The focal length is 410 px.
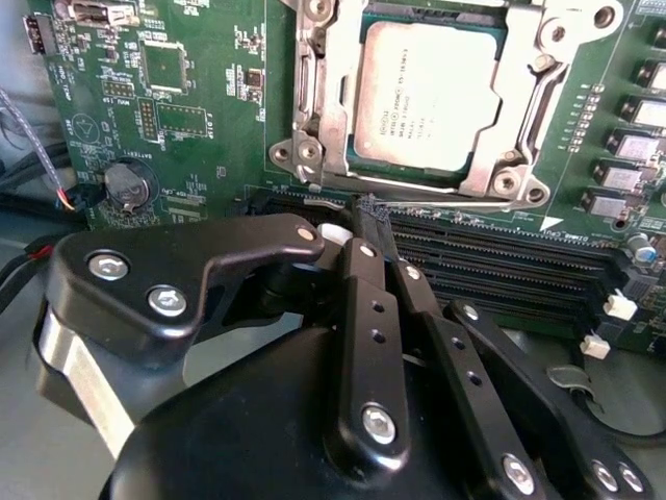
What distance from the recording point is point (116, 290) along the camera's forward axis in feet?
0.227

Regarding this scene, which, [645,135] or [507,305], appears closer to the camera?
[645,135]

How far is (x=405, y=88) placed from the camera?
12.9cm

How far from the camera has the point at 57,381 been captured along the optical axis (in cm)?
7.7

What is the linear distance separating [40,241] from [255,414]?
0.177m

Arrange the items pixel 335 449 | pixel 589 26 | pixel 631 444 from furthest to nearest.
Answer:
pixel 631 444, pixel 589 26, pixel 335 449

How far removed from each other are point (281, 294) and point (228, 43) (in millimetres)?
90

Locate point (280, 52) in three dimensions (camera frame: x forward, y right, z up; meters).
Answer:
(0.139, -0.017, 0.066)

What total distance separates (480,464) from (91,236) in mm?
79

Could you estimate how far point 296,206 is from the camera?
0.541 feet

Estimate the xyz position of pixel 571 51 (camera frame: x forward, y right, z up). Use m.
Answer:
(0.118, 0.069, 0.057)

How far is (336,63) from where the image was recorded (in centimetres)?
13.0

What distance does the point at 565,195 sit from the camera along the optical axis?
0.476 feet

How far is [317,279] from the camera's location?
11.3 cm

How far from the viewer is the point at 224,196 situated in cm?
17.4

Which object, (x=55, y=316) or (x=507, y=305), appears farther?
(x=507, y=305)

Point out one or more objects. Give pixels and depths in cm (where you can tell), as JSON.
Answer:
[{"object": "thin wire lever", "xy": [449, 205]}, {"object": "green motherboard", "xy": [197, 125], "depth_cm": 15.9}, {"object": "cpu cover", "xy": [520, 157], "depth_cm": 13.8}]
